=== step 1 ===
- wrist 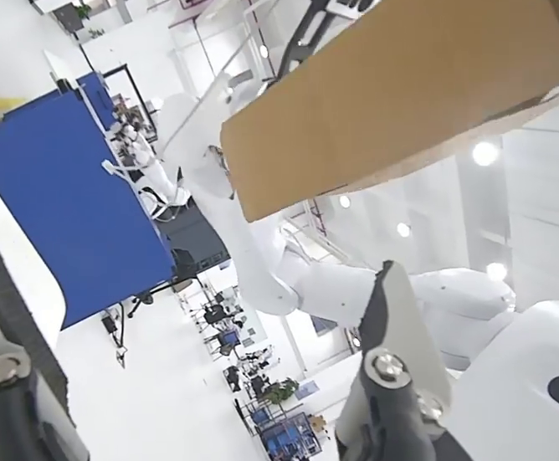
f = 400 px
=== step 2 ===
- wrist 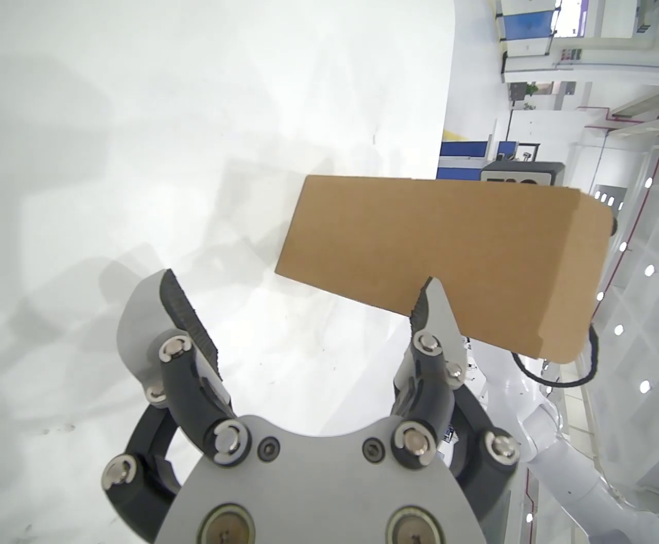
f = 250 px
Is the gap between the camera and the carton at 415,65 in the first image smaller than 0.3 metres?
yes

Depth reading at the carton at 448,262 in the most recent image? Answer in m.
The carton at 448,262 in the most recent image sits about 0.13 metres away.

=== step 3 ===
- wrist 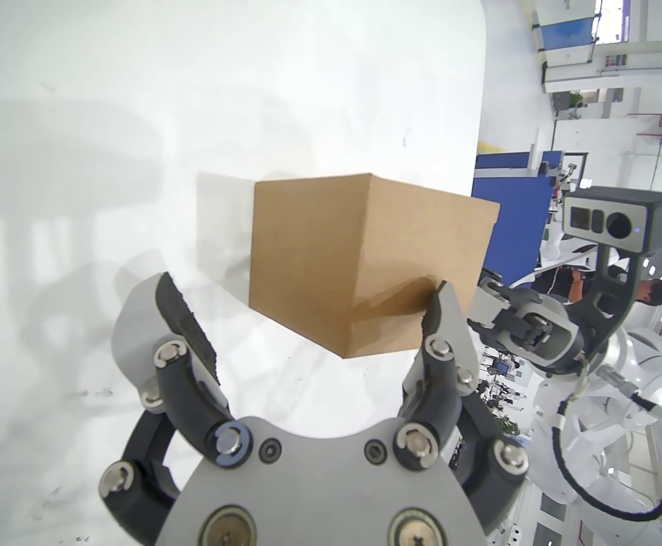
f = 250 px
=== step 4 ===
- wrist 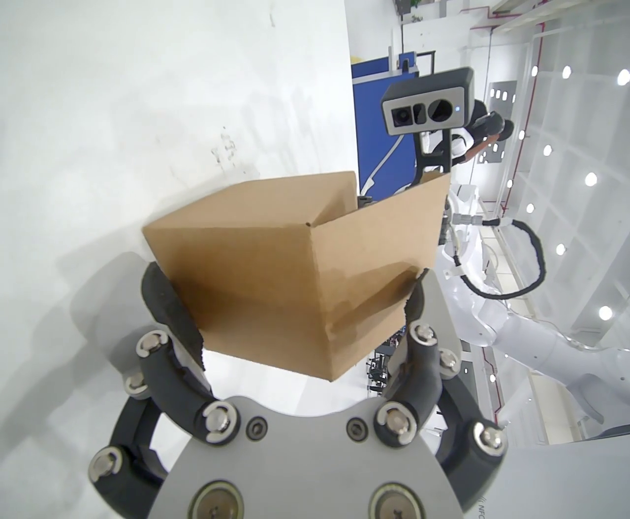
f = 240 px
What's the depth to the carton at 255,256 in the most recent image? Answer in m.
I'd estimate 0.09 metres.

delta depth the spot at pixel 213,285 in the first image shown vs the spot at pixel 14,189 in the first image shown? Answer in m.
By about 5.34 metres.

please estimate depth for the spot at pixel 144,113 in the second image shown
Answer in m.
Maybe 0.10 metres.

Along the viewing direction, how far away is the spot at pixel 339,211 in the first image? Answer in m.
Estimated at 8.69 metres.

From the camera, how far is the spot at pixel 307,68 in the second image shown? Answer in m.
0.16 metres from the camera.

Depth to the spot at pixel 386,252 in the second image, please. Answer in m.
Roughly 0.15 metres from the viewpoint.

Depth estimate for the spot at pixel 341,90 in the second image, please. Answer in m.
Somewhere near 0.20 metres.

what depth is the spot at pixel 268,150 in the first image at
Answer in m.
0.29 metres or so.

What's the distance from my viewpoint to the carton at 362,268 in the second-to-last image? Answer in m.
About 0.10 metres from the camera.

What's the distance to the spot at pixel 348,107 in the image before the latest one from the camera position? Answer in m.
About 0.19 metres from the camera.

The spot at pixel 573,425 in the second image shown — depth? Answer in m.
It's about 4.96 metres away.

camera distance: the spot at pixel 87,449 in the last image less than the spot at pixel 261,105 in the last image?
yes

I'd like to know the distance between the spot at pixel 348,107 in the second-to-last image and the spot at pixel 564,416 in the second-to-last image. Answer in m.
About 0.29 metres apart.

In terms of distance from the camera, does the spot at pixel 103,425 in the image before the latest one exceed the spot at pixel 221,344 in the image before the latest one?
no

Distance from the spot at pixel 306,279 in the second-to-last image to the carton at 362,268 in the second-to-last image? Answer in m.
About 0.03 metres, straight-line.

